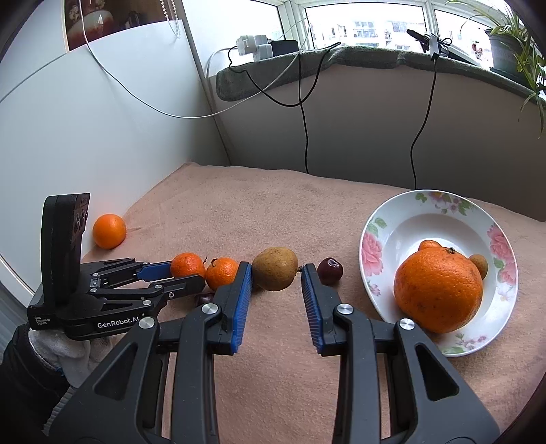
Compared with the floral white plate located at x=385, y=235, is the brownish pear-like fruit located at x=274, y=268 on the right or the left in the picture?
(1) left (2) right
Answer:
1
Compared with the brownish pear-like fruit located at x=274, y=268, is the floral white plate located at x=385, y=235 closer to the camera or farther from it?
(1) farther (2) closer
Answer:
1
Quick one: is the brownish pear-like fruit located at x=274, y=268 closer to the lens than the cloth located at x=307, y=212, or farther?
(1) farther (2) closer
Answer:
2
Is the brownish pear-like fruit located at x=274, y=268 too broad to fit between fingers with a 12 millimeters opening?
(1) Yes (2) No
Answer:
1
